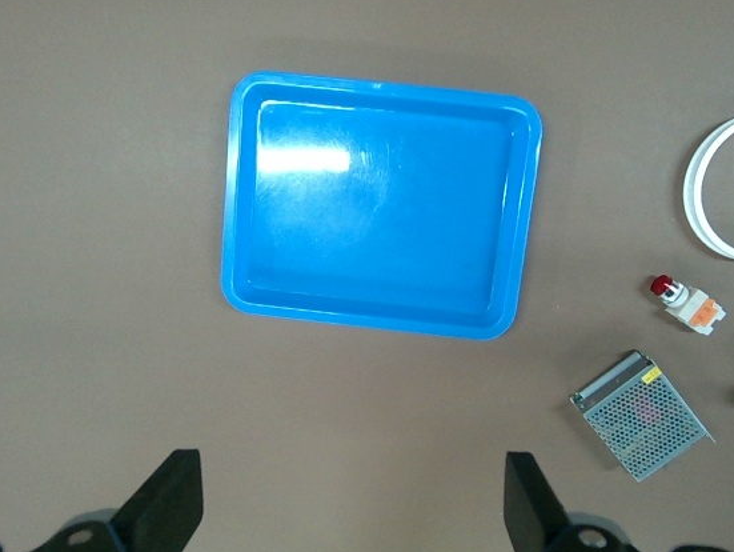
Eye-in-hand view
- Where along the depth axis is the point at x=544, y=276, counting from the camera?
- 58.9cm
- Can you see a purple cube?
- no
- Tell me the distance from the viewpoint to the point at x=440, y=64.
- 56.3cm
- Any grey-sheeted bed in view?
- no
